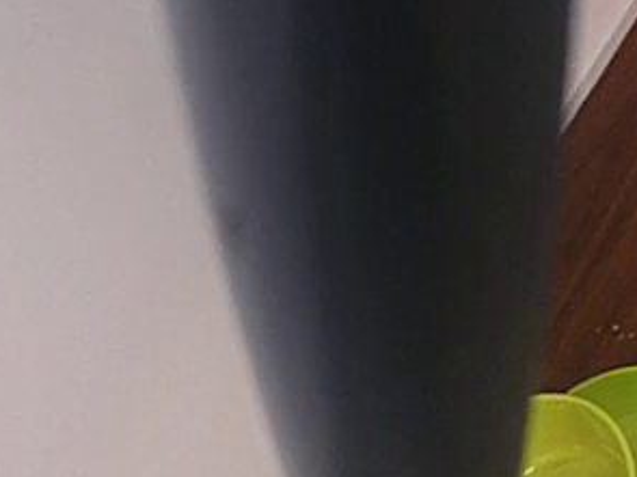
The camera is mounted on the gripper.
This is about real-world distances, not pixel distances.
Distance between point [1, 428] and point [141, 173] please
Answer:
approximately 201 mm
Distance between point [29, 121] and point [130, 352] please
Answer:
approximately 166 mm
Distance between point [100, 165] and point [191, 396] please
Answer:
approximately 174 mm
Can you tell how far point [191, 396] is from the camera?
Answer:
approximately 506 mm
